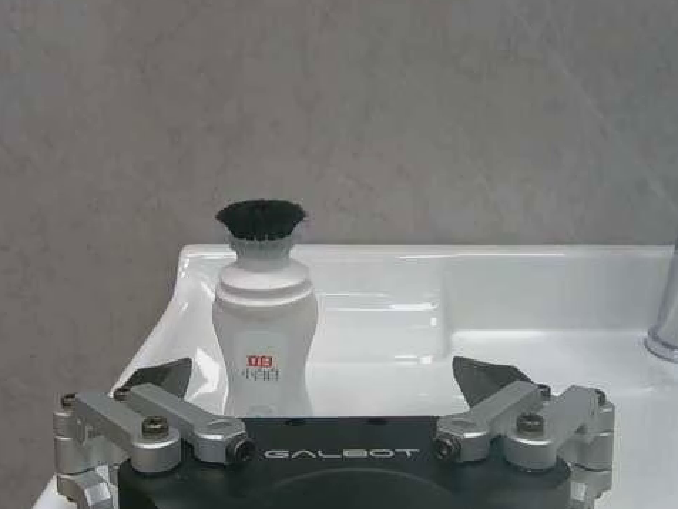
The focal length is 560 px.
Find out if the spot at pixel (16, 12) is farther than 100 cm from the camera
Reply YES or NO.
NO
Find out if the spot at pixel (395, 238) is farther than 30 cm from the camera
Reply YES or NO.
YES
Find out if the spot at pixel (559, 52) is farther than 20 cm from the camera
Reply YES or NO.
YES
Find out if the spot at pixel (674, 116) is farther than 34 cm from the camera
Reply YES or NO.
YES
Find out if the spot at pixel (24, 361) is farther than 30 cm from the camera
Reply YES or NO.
YES
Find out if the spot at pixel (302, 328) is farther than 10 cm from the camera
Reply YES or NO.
YES
